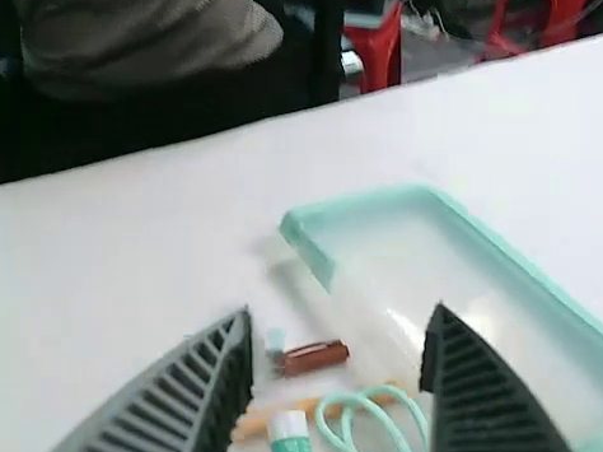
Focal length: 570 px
When the point at (565, 296) and the point at (461, 28) are compared by distance to the camera, the closer is the point at (565, 296).
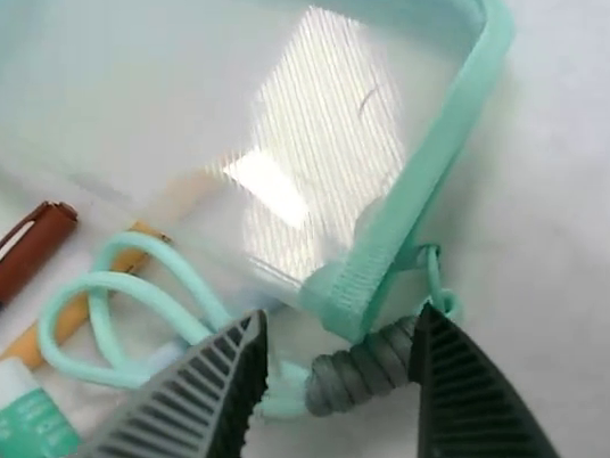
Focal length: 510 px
When the point at (88, 245) and the point at (237, 389) are compared by distance to the camera, the closer is the point at (237, 389).
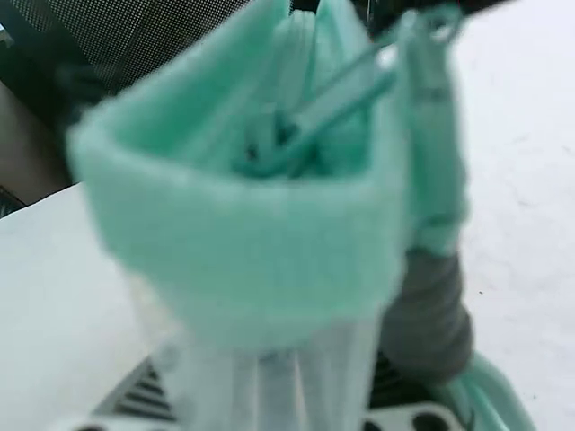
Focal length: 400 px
When the point at (8, 273) and the point at (30, 393) are compared by distance to the camera, the closer is the point at (30, 393).
